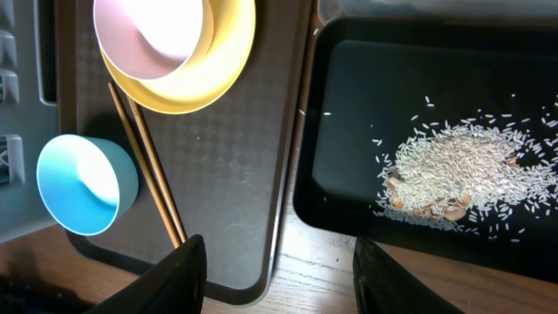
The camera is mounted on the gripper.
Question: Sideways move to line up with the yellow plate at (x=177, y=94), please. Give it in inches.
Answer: left: 4.5 inches

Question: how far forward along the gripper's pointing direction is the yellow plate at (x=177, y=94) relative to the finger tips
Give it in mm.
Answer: 245 millimetres

